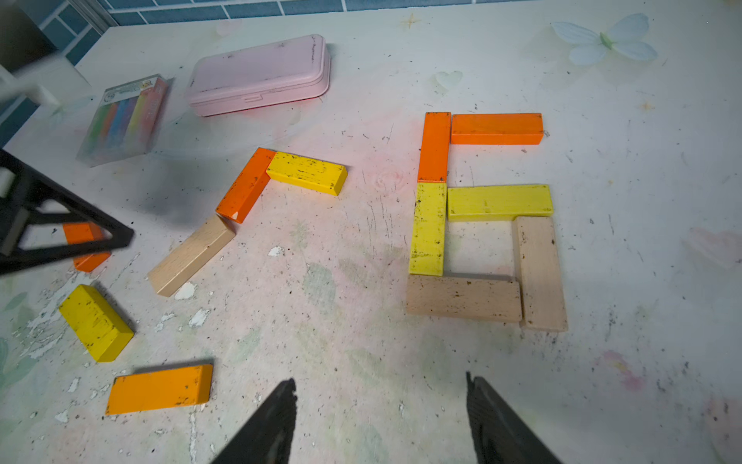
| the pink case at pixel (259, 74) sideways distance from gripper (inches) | left 6.2 |
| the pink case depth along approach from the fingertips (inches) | 13.3 |
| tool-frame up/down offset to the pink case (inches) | up 4.6 |
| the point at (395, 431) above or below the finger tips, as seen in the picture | below |
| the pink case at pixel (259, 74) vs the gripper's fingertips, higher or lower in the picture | higher |
